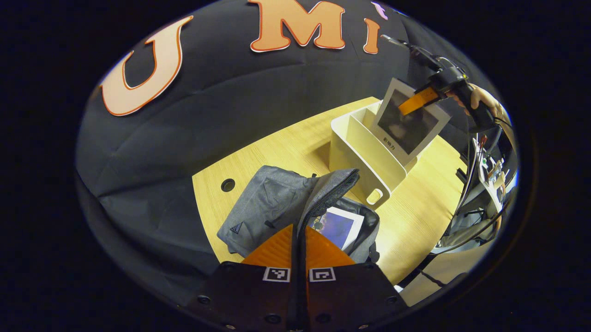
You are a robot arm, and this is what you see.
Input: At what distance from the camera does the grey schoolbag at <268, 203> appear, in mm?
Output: It's about 384 mm away.
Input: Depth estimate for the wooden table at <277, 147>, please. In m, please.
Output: 0.552 m from the camera.
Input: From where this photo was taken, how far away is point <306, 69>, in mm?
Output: Depth: 396 mm.
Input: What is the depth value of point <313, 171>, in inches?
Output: The depth is 19.0 in.
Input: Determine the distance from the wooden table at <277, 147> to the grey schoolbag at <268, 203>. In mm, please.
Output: They're about 258 mm apart.
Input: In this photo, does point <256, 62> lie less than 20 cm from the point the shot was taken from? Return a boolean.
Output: False
